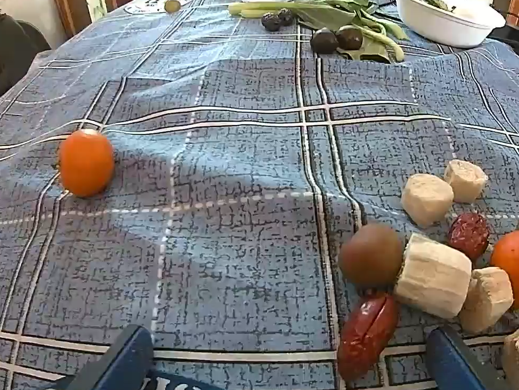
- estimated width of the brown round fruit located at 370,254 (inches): 1
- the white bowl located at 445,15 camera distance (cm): 24
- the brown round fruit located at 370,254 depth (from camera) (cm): 11
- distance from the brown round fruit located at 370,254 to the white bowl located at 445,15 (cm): 30
